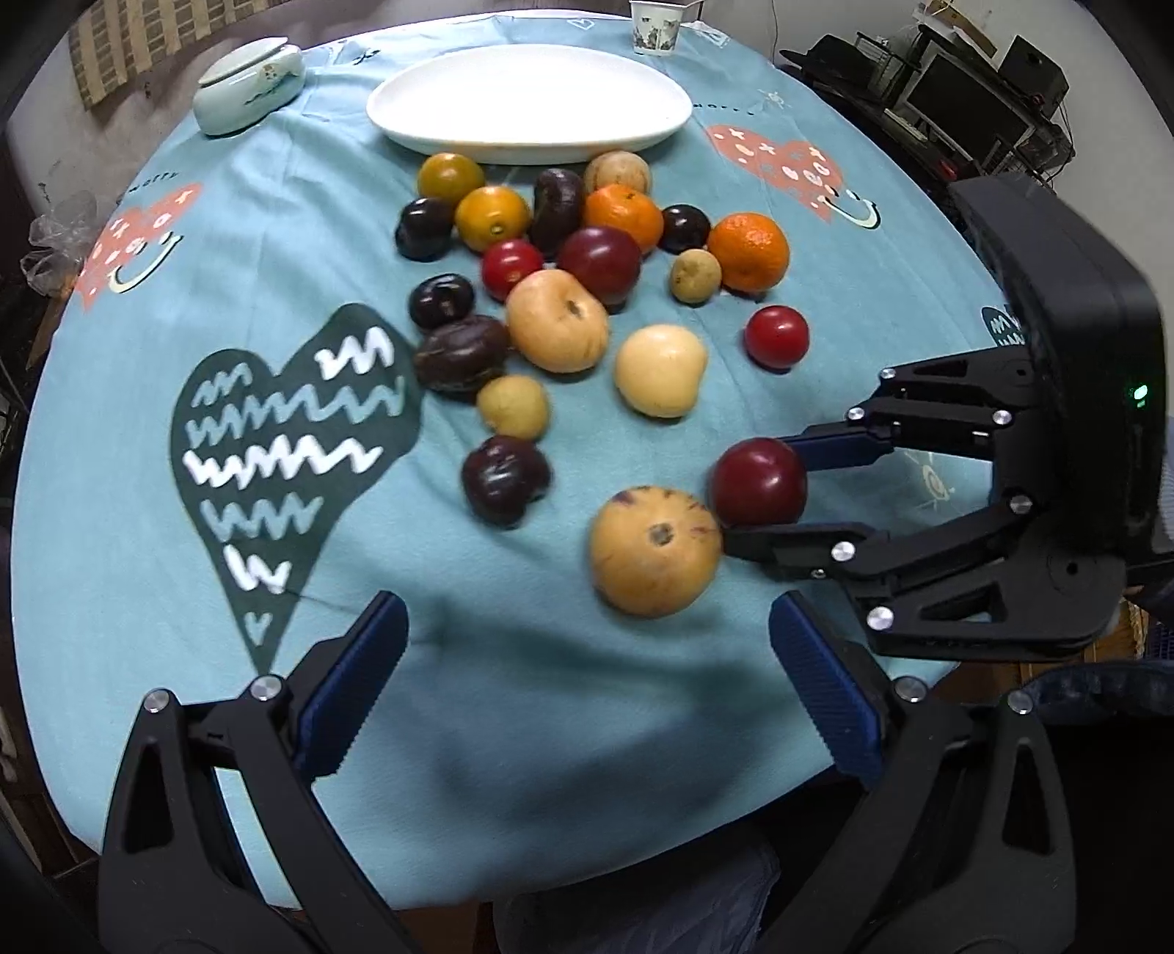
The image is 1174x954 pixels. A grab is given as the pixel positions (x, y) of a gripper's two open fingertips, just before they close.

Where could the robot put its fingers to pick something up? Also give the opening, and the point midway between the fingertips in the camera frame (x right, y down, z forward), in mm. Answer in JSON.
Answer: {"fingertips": [[625, 465], [667, 314]], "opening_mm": 83, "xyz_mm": [27, -36, 190]}

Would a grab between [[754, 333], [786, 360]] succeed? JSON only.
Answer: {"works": false, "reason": "too_narrow"}

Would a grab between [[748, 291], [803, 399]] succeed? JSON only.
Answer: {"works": false, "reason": "blocked"}

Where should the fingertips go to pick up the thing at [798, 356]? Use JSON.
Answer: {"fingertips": [[729, 313], [811, 381]]}

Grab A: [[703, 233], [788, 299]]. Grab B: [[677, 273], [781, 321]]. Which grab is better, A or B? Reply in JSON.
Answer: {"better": "A", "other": "finger_hits_object"}

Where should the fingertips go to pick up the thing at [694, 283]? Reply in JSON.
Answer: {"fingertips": [[652, 261], [789, 286]]}

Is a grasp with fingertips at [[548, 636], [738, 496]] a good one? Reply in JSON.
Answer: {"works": false, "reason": "blocked"}

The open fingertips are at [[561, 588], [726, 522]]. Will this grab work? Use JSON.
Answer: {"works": false, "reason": "blocked"}

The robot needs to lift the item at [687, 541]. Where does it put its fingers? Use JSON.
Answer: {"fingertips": [[597, 478], [699, 630]]}

